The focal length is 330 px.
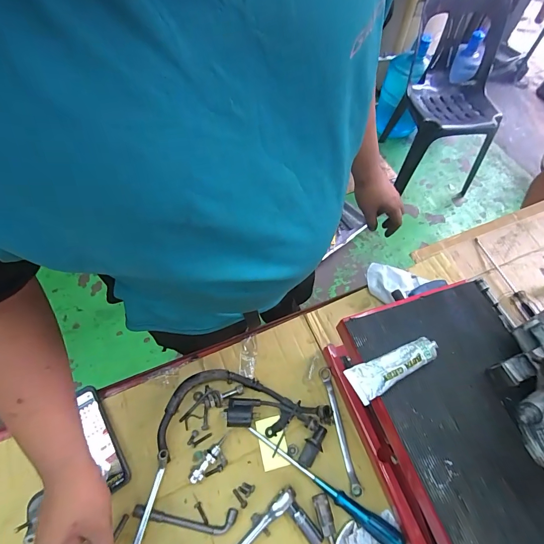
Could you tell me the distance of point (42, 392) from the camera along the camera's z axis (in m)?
0.37

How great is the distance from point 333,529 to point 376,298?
383 millimetres

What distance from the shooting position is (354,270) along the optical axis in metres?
1.52

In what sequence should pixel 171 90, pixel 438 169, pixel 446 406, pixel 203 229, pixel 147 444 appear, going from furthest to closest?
pixel 438 169 > pixel 147 444 > pixel 446 406 > pixel 203 229 > pixel 171 90

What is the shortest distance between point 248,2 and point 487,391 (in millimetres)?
496

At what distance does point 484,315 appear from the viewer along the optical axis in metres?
0.51

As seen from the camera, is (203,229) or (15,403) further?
(15,403)

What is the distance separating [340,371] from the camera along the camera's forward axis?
0.56 metres

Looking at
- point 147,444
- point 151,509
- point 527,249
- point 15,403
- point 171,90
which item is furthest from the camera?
point 527,249

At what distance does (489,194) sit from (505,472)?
181.6 centimetres

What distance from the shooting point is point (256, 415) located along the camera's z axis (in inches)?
21.17

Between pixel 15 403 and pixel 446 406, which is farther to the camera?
pixel 446 406

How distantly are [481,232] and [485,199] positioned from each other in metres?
1.28

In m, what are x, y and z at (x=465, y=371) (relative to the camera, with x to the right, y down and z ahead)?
(0.263, 0.135, 0.452)

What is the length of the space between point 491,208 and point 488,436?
1.71 m

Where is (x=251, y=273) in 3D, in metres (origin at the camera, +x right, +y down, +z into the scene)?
(-0.019, 0.002, 0.298)

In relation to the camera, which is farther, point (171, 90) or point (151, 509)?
point (151, 509)

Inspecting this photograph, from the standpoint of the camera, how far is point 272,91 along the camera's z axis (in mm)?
208

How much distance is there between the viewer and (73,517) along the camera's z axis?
1.181ft

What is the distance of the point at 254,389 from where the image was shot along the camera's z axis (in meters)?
0.57

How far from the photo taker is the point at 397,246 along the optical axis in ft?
5.22

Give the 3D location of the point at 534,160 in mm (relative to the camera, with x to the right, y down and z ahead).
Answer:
(1600, -683, 2034)

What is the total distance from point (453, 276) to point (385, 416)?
0.40m
